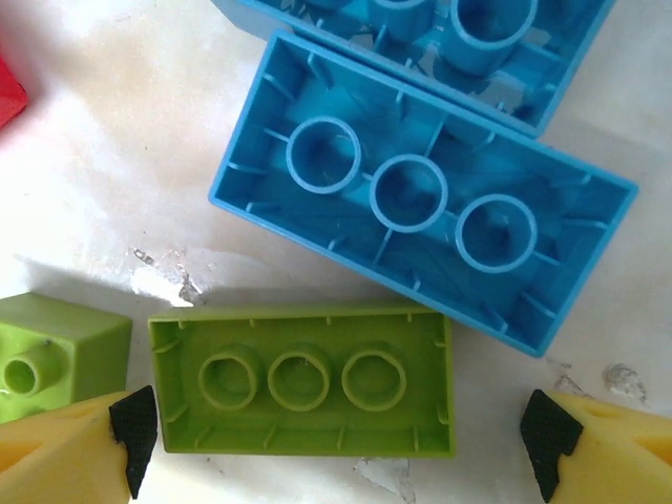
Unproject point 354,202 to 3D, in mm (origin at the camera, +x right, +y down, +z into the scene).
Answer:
(4, -12, 90)

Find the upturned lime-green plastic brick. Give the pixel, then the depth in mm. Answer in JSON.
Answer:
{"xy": [305, 380], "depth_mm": 94}

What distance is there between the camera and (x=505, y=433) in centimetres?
9.4

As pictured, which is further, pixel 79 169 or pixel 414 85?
pixel 79 169

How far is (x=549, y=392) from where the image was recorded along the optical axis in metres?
0.09

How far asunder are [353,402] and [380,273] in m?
0.03

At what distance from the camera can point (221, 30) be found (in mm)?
93

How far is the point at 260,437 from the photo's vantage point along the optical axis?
95 millimetres

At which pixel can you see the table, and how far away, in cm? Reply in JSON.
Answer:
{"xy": [104, 159], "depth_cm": 10.1}

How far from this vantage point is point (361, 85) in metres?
0.08

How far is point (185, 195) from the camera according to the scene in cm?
9.9

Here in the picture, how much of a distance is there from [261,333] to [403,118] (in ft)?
0.18

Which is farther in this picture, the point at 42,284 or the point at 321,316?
the point at 42,284

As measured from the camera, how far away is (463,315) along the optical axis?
7.2cm

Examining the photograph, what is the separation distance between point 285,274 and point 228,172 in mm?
31

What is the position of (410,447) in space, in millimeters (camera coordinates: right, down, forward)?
(16, 41, 87)

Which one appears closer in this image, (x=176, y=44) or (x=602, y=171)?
(x=602, y=171)

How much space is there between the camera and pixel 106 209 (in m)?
0.10

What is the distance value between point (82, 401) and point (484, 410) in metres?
0.09

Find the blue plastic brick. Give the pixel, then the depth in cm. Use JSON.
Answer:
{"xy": [420, 200], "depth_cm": 8.6}
